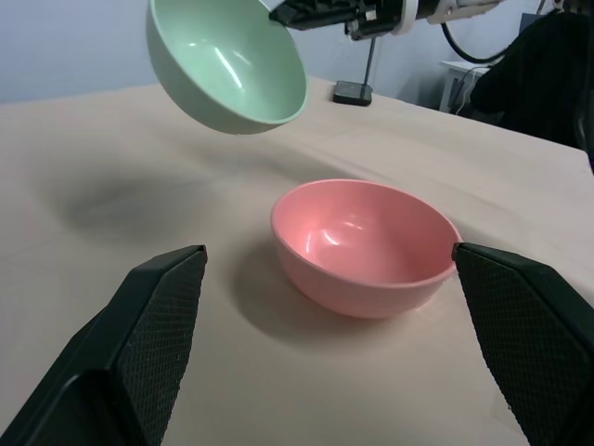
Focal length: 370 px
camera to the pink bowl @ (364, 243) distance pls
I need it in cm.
31.4
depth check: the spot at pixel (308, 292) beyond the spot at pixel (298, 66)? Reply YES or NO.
NO
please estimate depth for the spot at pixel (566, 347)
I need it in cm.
6.0
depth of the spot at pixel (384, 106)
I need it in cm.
78.4
